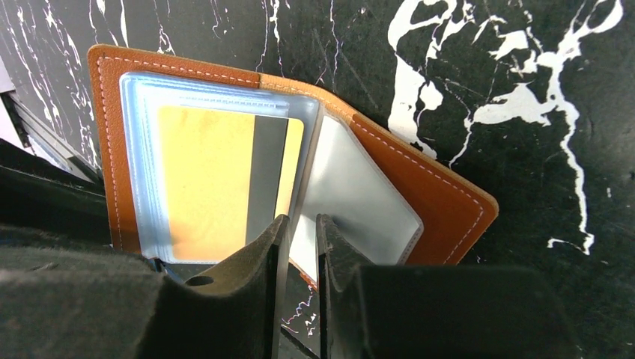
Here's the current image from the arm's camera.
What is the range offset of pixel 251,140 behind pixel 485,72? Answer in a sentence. The difference in camera distance, pixel 251,140 minus pixel 485,72, is 3cm.
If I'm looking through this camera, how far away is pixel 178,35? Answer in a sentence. The depth at pixel 178,35 is 17cm.
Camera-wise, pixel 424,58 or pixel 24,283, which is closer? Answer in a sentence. Checking pixel 424,58 against pixel 24,283, the one with less depth is pixel 24,283.
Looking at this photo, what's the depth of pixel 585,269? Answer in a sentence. Along the camera's viewing axis, pixel 585,269 is 9cm out.
